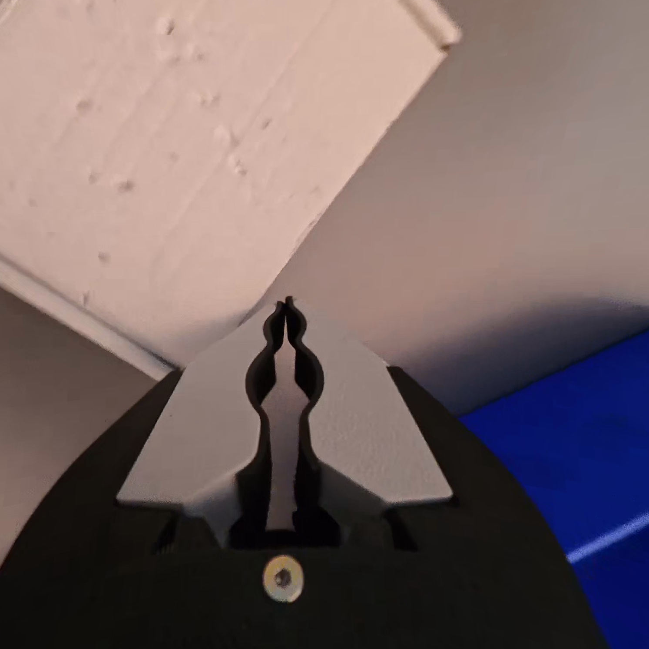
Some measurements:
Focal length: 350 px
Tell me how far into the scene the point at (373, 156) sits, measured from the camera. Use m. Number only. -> 0.183
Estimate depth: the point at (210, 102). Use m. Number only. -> 0.109
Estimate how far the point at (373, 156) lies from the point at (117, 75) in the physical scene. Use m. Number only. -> 0.119
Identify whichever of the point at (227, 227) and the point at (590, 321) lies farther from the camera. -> point at (590, 321)
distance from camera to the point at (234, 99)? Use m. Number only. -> 0.111
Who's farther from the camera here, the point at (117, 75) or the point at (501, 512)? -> point at (117, 75)
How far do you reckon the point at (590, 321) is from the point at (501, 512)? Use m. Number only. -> 0.231
